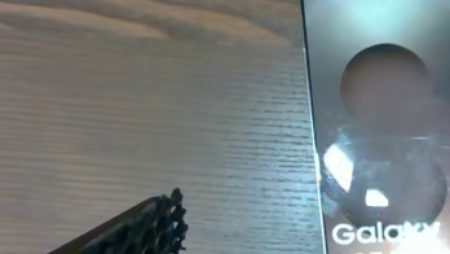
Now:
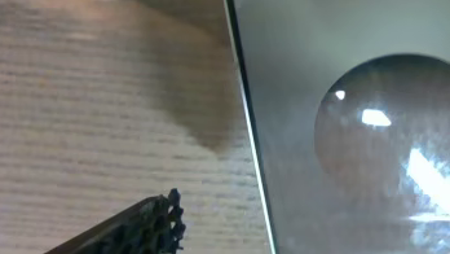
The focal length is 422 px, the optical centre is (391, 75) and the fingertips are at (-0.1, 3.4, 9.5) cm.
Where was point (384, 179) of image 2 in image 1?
[374, 114]
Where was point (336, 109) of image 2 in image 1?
[350, 76]
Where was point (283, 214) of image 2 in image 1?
[323, 139]
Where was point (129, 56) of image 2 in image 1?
[249, 54]
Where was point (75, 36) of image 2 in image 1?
[224, 44]
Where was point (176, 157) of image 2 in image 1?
[265, 111]
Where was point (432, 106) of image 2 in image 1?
[398, 70]
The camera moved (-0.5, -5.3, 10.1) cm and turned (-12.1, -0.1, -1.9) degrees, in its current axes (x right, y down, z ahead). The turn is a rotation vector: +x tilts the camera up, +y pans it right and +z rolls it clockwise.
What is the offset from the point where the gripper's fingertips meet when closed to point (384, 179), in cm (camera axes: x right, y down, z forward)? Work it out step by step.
Same point in image 1: (374, 114)
Lens distortion: small
Corrected for the turn = (374, 114) rotated by (12.1, 0.1, 1.9) degrees = (375, 24)
Disparity in y = 24 - 179 = -155 px
Pixels from centre = 24 - 75 = -51 px
Depth = (focal length · move down - pixels from centre · move ahead) / disparity = (422 · (-5.3) - (-51) · 10.1) / (-155) = (-2236.6 - (-515.1)) / (-155) = -1721.5 / (-155) = 11.1 cm
Right of the camera = (x - centre x) · depth / focal length = (384 - 391) · 11.1 / 422 = -0.2 cm
Down from the camera = (y - centre y) · depth / focal length = (179 - 75) · 11.1 / 422 = 2.7 cm
Offset = (right, down, depth) - fingertips = (-0.2, 2.7, 11.1) - (-0.1, 3.4, 9.5) = (-0.1, -0.7, 1.6) cm
Between the fingers? no
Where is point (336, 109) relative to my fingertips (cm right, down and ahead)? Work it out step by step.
Same point in image 1: (350, 76)
Lens distortion: small
Corrected for the turn = (350, 76) rotated by (12.1, 0.1, 1.9) degrees = (351, -16)
Disparity in y = -16 - 109 = -125 px
Pixels from centre = -16 - 75 = -91 px
Depth = (focal length · move down - pixels from centre · move ahead) / disparity = (422 · (-5.3) - (-91) · 10.1) / (-125) = (-2236.6 - (-919.1)) / (-125) = -1317.5 / (-125) = 10.5 cm
Right of the camera = (x - centre x) · depth / focal length = (336 - 391) · 10.5 / 422 = -1.4 cm
Down from the camera = (y - centre y) · depth / focal length = (109 - 75) · 10.5 / 422 = 0.8 cm
Offset = (right, down, depth) - fingertips = (-1.4, 0.8, 10.5) - (-0.1, 3.4, 9.5) = (-1.3, -2.6, 1.0) cm
Between the fingers? no
